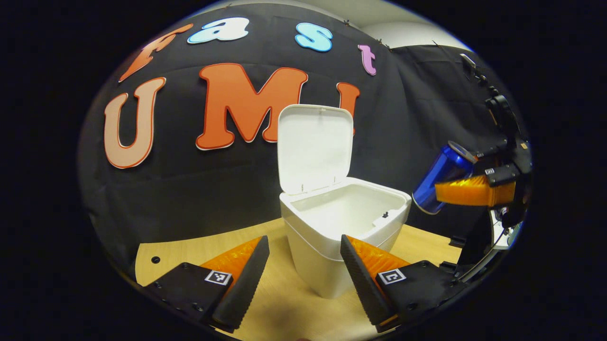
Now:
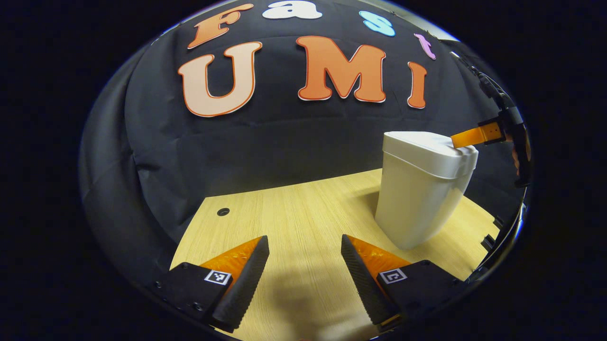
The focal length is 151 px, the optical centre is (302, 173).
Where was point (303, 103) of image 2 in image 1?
[203, 153]
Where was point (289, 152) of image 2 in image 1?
[195, 207]
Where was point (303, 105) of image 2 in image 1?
[203, 155]
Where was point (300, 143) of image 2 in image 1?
[205, 197]
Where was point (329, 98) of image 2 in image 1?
[231, 144]
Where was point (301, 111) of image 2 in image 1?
[203, 161]
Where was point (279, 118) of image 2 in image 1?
[179, 171]
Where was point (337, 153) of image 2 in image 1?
[249, 204]
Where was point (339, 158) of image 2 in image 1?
[252, 210]
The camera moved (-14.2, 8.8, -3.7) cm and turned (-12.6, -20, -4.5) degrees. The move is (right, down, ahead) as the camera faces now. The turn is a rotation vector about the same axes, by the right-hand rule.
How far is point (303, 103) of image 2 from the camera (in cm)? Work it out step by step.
Match in image 1: (203, 153)
Lens distortion: too large to triangulate
Estimated depth ≈ 44.3 cm
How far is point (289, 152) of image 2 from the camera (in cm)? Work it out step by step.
Match in image 1: (195, 207)
Lens distortion: too large to triangulate
Estimated depth ≈ 53.0 cm
